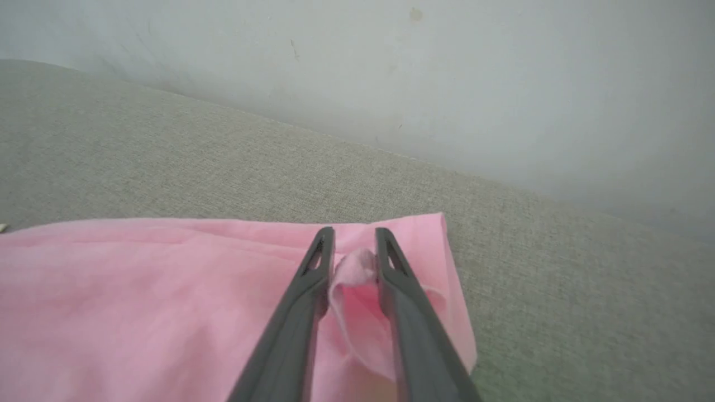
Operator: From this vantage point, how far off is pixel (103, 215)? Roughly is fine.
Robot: Roughly 16 centimetres
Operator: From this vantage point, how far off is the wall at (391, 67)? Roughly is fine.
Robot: Roughly 25 centimetres
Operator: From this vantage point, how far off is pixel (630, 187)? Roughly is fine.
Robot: Roughly 25 centimetres
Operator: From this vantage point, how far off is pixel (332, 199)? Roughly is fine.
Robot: Roughly 17 centimetres
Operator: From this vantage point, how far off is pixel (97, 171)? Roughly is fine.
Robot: Roughly 18 centimetres
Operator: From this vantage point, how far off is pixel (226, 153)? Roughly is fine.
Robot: Roughly 20 centimetres
